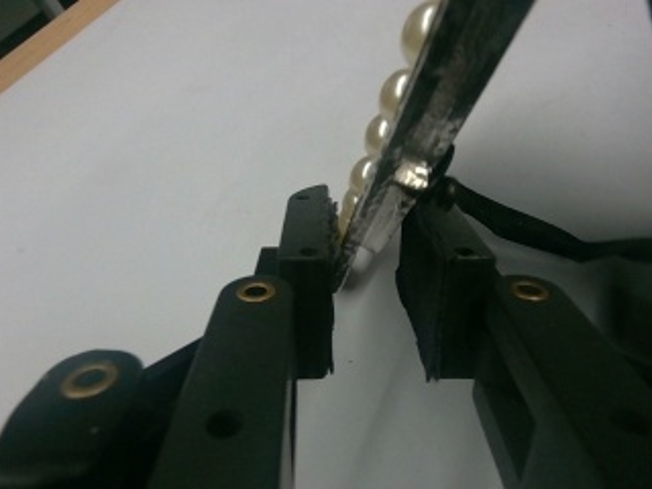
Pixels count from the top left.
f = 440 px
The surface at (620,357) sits 6.3 centimeters from the camera.
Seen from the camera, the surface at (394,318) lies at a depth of 14.6 centimeters.
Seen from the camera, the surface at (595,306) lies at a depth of 13.3 centimeters.
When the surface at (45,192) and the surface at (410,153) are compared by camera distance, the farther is the surface at (45,192).
